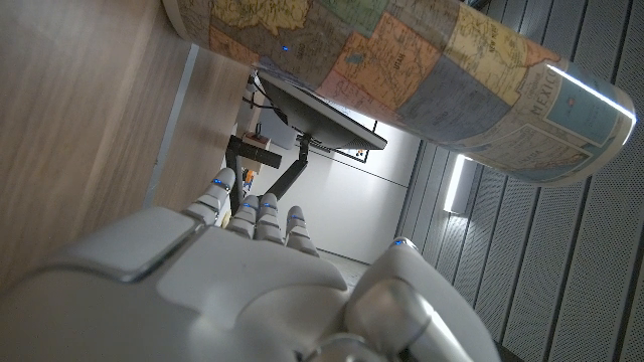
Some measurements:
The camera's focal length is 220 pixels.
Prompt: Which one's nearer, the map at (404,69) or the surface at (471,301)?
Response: map at (404,69)

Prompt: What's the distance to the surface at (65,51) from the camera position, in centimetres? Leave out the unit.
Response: 12.5

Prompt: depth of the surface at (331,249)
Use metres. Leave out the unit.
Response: 2.326

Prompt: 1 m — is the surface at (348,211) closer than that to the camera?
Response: no

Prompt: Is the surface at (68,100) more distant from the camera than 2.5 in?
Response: yes

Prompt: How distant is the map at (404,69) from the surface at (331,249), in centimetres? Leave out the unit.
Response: 224.7

